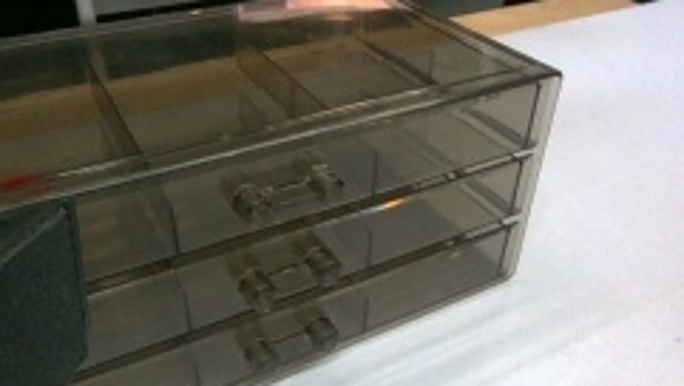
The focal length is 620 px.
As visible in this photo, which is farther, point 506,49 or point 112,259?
point 506,49

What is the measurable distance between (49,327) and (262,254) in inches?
5.21

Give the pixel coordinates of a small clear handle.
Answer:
(288,194)

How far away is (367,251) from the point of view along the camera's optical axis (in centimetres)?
23.4

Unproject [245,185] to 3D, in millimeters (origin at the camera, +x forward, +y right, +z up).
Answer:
(192, -30, 2)

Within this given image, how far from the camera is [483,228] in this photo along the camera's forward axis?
265 millimetres

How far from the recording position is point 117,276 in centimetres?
18.4

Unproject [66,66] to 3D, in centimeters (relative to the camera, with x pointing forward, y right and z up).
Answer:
(26.3, -11.9, 5.4)

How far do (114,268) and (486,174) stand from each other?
0.14m

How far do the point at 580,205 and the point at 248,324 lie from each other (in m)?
0.21

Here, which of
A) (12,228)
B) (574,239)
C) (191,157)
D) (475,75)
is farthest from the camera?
(574,239)

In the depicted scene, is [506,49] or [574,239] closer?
[506,49]

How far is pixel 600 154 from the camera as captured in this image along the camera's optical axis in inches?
15.31

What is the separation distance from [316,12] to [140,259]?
174mm

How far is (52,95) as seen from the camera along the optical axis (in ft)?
0.86

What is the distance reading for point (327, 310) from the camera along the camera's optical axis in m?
0.24

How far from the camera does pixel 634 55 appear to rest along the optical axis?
0.53m

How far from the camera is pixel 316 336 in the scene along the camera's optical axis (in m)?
0.24
